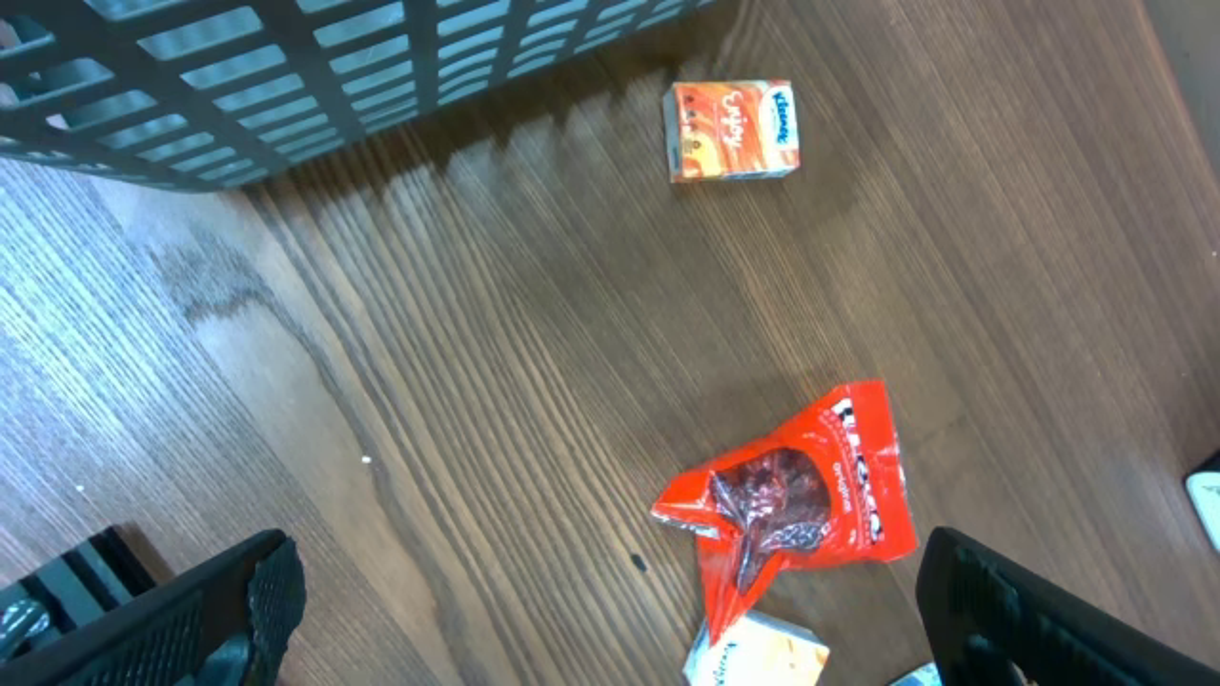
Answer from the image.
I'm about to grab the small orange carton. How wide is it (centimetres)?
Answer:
5.3
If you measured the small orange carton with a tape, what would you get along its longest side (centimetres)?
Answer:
7.6
